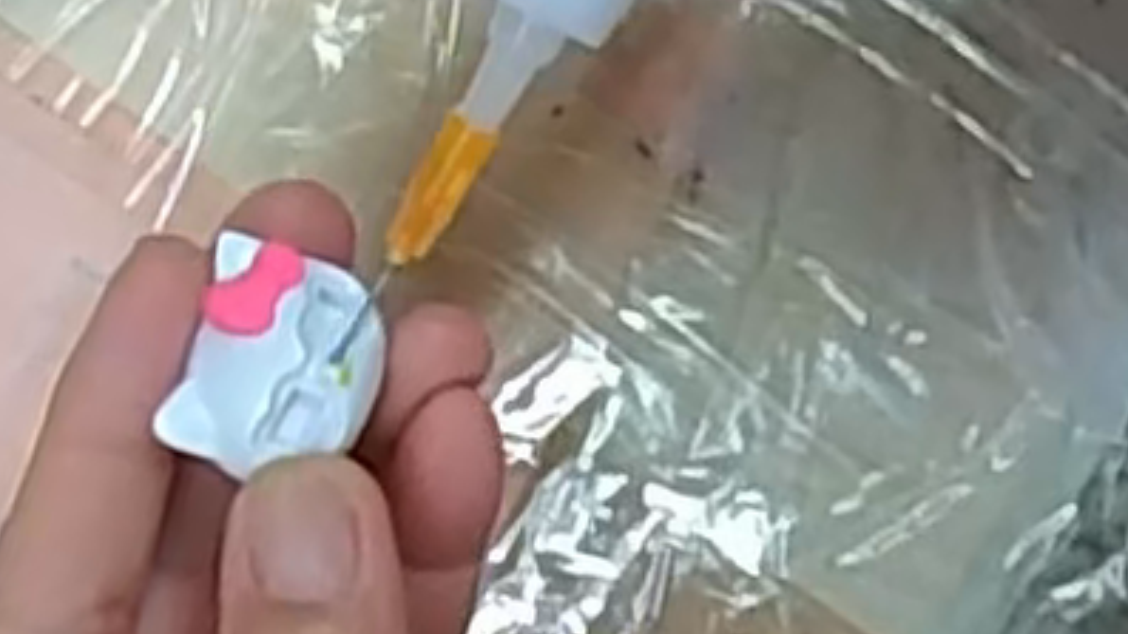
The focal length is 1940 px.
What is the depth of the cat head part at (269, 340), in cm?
21.6
